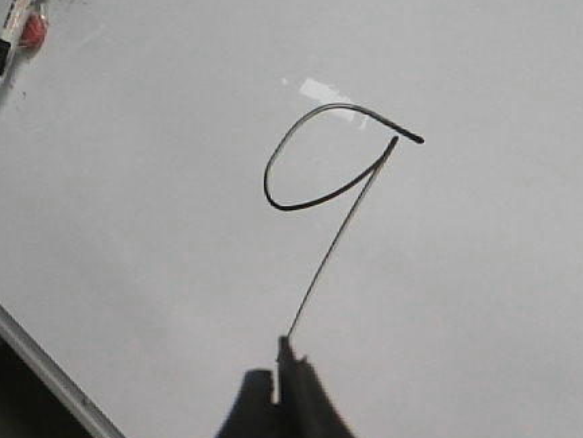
1. How far is the spot at pixel x=466, y=185 from me, looking through this camera?
The camera is 0.382 m from the spot at pixel x=466, y=185.
2. Compute the depth of the spot at pixel x=434, y=417 in camera coordinates.
About 0.374 m from the camera.
3. Tell me which of the spot at pixel x=273, y=243 and the spot at pixel x=133, y=30 is more distant from the lens.
The more distant is the spot at pixel x=133, y=30.
4. How far off is the spot at pixel x=179, y=392 from whoever took this picture?
Somewhere near 0.458 m.
5. the spot at pixel x=377, y=58 further than 0.68 m from cam
(Y/N)
N
6. Along the viewing direction, how far away is the spot at pixel x=26, y=217?
Roughly 0.542 m from the viewpoint.
7. If you measured straight from the spot at pixel x=26, y=217 to the spot at pixel x=466, y=185 with a ruler, what would you get?
Estimated: 0.356 m.
